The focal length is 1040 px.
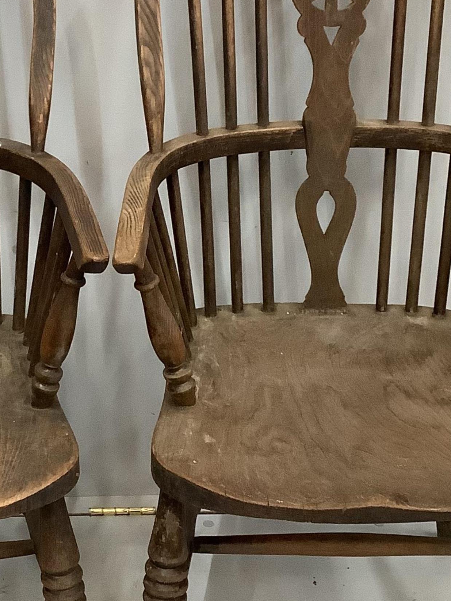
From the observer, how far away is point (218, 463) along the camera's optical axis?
4.00ft

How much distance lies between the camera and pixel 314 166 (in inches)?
61.3

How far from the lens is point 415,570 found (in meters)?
1.83

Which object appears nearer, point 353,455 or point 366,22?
point 353,455

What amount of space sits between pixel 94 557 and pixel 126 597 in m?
0.12

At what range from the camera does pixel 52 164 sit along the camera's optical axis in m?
1.37

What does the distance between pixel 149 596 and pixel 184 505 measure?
0.39 feet

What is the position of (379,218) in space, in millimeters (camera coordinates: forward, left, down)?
(1767, -253, -138)

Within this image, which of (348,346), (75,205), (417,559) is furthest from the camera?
(417,559)

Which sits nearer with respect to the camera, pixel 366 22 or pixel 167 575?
pixel 167 575

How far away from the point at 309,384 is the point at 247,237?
42 cm

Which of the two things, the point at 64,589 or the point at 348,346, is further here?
the point at 348,346

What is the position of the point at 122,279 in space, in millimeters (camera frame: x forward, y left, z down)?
(1756, 174, -35)

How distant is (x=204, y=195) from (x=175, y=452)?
44 cm

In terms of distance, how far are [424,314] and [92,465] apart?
25.9 inches

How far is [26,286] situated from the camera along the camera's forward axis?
5.03ft

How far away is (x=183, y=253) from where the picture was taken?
148cm

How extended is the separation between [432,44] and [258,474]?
2.27 ft

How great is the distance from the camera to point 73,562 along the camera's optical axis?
127 centimetres

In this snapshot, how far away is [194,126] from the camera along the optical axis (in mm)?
1692

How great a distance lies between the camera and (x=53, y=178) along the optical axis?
131cm

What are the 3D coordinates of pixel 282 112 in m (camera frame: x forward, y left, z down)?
(1.67, -0.09, -0.30)

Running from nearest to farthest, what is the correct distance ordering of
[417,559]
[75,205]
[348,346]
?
[75,205]
[348,346]
[417,559]
